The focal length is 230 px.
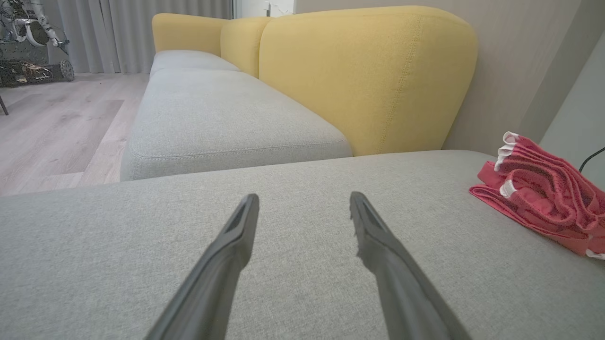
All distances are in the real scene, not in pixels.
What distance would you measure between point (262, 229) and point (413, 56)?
0.55 meters

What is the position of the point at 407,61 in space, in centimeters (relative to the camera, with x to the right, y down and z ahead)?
(25.2, -28.6, 54.6)

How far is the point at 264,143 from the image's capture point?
536 mm

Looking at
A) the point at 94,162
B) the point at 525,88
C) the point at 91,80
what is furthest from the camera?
the point at 91,80

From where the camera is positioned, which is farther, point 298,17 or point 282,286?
point 298,17

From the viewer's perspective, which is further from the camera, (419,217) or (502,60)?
(502,60)

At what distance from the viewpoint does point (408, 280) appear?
0.06 metres

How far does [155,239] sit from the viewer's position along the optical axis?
0.21 m

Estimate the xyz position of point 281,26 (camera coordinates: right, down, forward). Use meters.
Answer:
(-0.099, -0.746, 1.105)

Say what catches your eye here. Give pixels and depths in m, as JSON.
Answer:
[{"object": "garment", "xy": [543, 188], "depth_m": 0.267}, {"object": "yellow sofa backrest", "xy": [368, 75], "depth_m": 0.626}]

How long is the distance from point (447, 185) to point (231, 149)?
414mm

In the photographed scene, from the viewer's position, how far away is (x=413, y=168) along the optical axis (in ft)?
1.37

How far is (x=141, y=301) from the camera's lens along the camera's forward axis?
0.533 feet

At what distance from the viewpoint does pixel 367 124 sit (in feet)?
2.16

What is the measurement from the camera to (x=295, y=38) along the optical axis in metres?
0.97

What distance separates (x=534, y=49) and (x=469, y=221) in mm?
584

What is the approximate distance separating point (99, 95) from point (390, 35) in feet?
7.76

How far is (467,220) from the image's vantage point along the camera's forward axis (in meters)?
0.28
